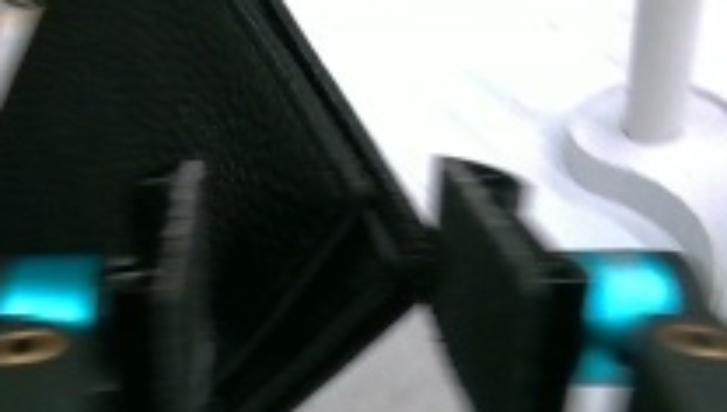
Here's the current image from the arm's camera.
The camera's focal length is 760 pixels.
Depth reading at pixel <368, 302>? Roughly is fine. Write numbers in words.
eleven centimetres
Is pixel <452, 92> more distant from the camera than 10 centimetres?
yes
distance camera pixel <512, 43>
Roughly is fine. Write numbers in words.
thirty-nine centimetres
